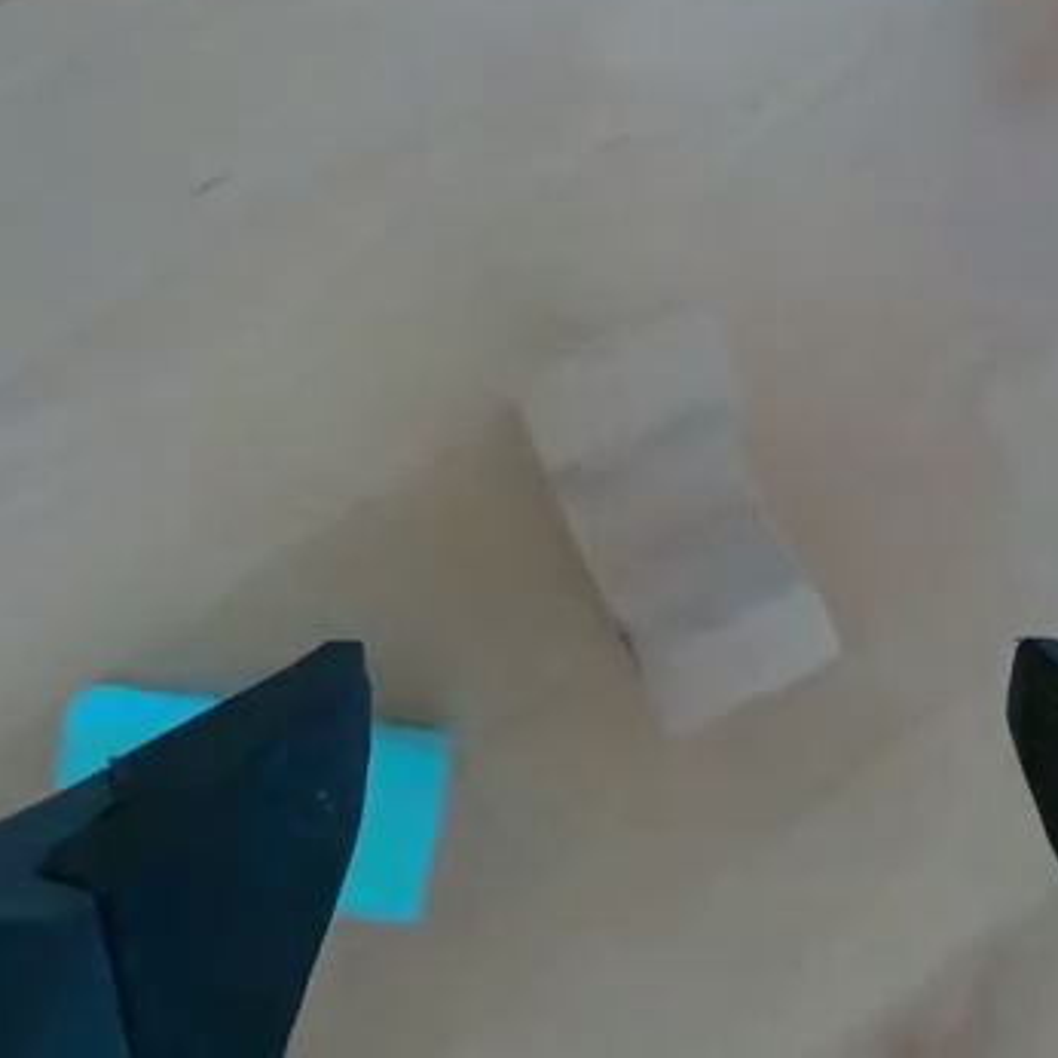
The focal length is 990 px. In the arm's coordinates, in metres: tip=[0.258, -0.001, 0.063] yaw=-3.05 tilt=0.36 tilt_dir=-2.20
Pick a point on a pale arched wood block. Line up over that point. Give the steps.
Pale arched wood block: pixel (680, 554)
Spot straight below the gripper: (556, 596)
Error right in the image ≈ 0.023 m
Error up in the image ≈ 0.006 m
Image right, in the arm's axes = (cos(yaw), sin(yaw)) = (cos(-3.05), sin(-3.05)) = (-0.996, -0.091)
Image up, in the arm's axes = (-sin(yaw), cos(yaw)) = (0.091, -0.996)
Move = error right · image right + error up · image up = 0.023 · (-0.996, -0.091) + 0.006 · (0.091, -0.996) = (-0.022, -0.008) m
Goal = tip + move = (0.258, -0.001) + (-0.022, -0.008) = (0.236, -0.009) m
Length of the move = √((-0.022)² + (-0.008)²) = 0.023 m
Lined up before the move (within 0.02 m)? 0.023 ≥ 0.02, so no
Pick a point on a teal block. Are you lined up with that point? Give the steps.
Teal block: pixel (399, 827)
Spot straight below the gripper: (556, 596)
Error right in the image ≈ -0.029 m
Error up in the image ≈ -0.038 m
Image right, in the arm's axes = (cos(yaw), sin(yaw)) = (cos(-3.05), sin(-3.05)) = (-0.996, -0.091)
Image up, in the arm's axes = (-sin(yaw), cos(yaw)) = (0.091, -0.996)
Move = error right · image right + error up · image up = -0.029 · (-0.996, -0.091) + (-0.038) · (0.091, -0.996) = (0.025, 0.040) m
Goal = tip + move = (0.258, -0.001) + (0.025, 0.040) = (0.283, 0.039) m
Length of the move = √(0.025² + 0.040²) = 0.047 m
Lined up (within 0.02 m)? 0.047 ≥ 0.02, so no
